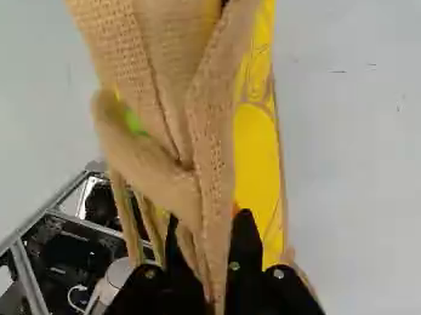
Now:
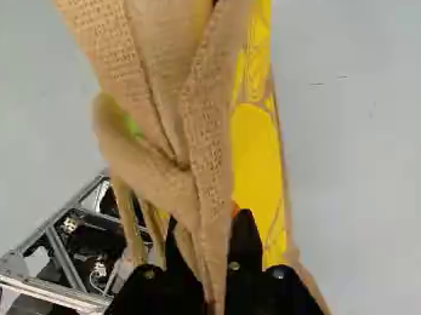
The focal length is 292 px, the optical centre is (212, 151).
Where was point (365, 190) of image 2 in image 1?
[383, 194]
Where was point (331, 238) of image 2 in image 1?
[342, 243]
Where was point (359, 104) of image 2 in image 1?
[385, 97]
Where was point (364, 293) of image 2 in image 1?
[372, 301]
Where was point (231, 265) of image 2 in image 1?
on the gripper
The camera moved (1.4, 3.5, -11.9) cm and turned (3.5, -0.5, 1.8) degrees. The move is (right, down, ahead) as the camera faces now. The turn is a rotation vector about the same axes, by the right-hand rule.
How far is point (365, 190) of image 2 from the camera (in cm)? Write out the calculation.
Match in image 1: (383, 194)
Lens distortion: small
Without the rotation = (383, 194) rotated by (-3.5, 0.5, -1.8) degrees = (390, 207)
Parallax in x = 390 − 365 = 25 px
Pixels from centre = 390 − 212 = 178 px
Depth = (focal length × move right − pixels from centre × move ahead) / parallax = (292 × 1.4 − 178 × (-11.9)) / 25 = (408.8 − (-2118.2)) / 25 = 2527 / 25 = 101.1 cm
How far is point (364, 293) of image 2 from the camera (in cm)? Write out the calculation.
Match in image 1: (372, 301)
Lens distortion: small
Without the rotation = (372, 301) rotated by (-3.5, 0.5, -1.8) degrees = (386, 320)
Parallax in y = 320 − 293 = 27 px
Pixels from centre = 320 − 151 = 169 px
Depth = (focal length × move down − pixels from centre × move ahead) / parallax = (292 × 3.5 − 169 × (-11.9)) / 27 = (1022 − (-2011.1)) / 27 = 3033.1 / 27 = 112.3 cm
